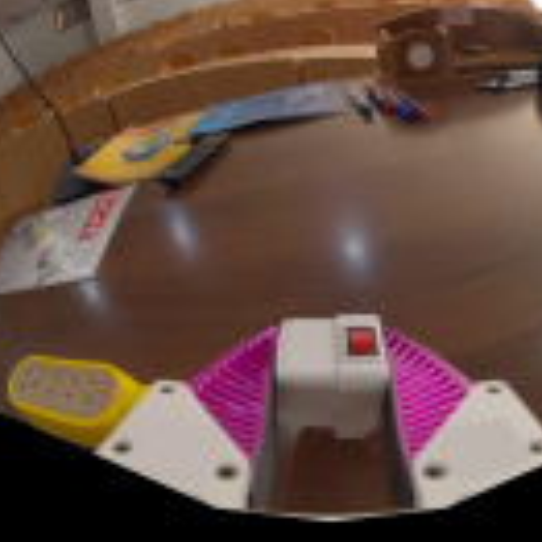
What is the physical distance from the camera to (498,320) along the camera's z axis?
21.3 centimetres

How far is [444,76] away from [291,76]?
1446mm

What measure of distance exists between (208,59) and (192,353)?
357.7 centimetres

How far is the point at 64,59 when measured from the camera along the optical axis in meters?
5.958

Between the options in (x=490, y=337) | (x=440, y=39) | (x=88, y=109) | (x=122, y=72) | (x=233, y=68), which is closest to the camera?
(x=490, y=337)

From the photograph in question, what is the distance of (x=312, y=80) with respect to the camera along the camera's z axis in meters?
1.703

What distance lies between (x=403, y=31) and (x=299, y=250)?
0.571 m

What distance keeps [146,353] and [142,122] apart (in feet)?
8.683

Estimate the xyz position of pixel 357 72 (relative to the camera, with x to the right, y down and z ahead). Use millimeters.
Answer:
(396, -934, 1494)

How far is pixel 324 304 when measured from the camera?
27.3 cm

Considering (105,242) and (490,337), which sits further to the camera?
(105,242)

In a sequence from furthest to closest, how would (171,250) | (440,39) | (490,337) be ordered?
(440,39), (171,250), (490,337)

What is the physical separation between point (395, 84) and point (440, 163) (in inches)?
12.05

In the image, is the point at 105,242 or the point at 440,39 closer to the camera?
the point at 105,242

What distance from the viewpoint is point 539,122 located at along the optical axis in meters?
0.376

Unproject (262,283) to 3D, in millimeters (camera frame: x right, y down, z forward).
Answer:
(-7, 11, 308)

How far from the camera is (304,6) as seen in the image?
133.60 inches

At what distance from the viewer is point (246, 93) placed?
6.645 ft

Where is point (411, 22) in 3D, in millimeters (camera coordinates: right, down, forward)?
(272, -491, 560)

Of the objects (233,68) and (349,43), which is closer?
(233,68)

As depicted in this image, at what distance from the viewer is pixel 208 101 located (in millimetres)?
2185

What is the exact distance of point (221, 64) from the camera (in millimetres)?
2059

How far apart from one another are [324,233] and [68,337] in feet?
0.910
